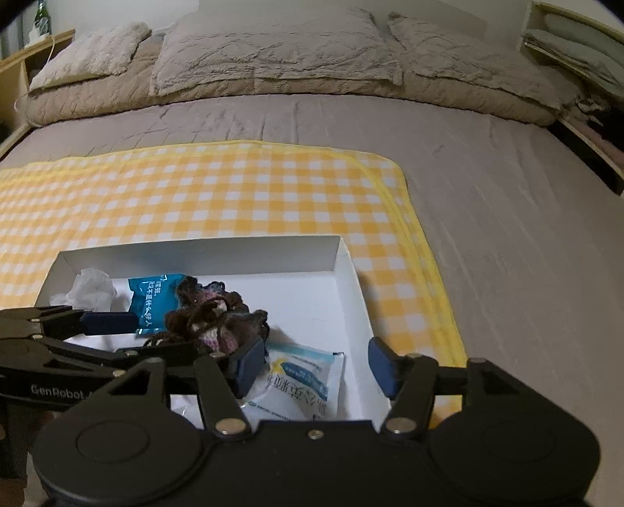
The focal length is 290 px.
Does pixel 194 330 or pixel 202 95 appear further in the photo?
pixel 202 95

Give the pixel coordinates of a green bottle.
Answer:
(40, 18)

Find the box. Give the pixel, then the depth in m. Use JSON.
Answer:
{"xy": [194, 257], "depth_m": 0.266}

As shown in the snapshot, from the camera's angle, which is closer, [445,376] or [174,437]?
[174,437]

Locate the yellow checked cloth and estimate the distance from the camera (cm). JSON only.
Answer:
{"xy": [233, 194], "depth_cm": 37.2}

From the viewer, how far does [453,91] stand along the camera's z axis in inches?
27.57

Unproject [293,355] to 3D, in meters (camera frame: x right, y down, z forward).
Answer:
(-0.020, 0.066, 0.219)

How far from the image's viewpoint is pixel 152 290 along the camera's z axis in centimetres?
24.5

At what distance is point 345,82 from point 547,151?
2.202 ft

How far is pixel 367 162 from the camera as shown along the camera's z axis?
0.45 metres

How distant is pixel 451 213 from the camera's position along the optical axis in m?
0.40

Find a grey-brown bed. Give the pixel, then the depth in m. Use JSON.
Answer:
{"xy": [488, 218], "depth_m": 0.403}

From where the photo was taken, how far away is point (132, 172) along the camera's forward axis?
1.295ft

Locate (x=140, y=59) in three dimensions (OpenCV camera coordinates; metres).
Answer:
(-0.541, -0.639, 0.572)

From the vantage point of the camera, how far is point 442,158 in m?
0.51

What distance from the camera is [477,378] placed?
74 millimetres

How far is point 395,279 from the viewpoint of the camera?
0.31 metres

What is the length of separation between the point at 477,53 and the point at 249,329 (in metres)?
1.10

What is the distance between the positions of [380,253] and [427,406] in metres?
0.28

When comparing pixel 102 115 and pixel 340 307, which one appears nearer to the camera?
pixel 340 307

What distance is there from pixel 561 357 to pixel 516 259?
0.518 feet
